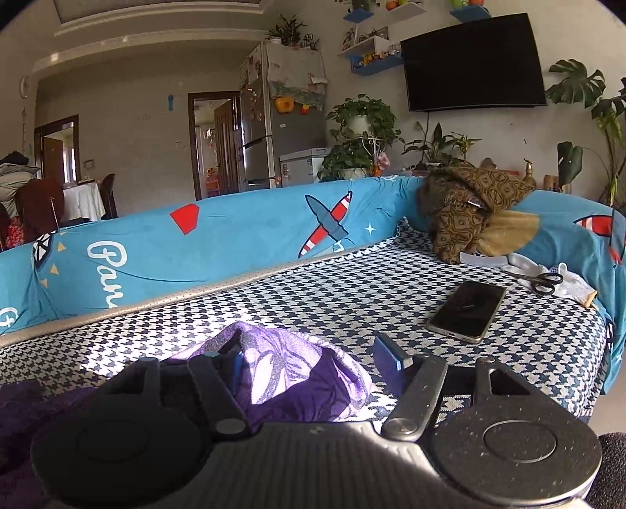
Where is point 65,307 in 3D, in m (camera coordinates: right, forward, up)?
(-0.481, 0.407, -0.067)

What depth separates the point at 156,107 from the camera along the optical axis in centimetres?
325.9

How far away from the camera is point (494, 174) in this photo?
50.0 cm

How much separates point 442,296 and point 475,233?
0.204m

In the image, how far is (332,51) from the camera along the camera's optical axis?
2041mm

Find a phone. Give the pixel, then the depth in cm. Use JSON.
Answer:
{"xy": [466, 311], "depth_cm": 36.2}

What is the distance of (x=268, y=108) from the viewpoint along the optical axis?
2130 millimetres

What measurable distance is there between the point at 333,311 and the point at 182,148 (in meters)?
4.216

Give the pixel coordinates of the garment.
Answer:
(290, 364)

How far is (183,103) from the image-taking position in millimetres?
3461

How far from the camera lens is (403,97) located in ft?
5.384

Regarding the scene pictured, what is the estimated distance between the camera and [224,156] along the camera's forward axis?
446.1 centimetres

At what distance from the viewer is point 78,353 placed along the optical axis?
323mm

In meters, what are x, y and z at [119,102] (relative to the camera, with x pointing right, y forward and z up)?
(-2.775, 2.923, 2.414)

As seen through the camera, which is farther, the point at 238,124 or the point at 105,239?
the point at 238,124

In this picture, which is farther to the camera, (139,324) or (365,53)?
(365,53)

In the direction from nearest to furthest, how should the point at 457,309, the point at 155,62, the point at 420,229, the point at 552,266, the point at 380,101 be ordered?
the point at 457,309 → the point at 552,266 → the point at 420,229 → the point at 380,101 → the point at 155,62

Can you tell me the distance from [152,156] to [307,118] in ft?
8.274

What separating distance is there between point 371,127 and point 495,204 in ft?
4.797
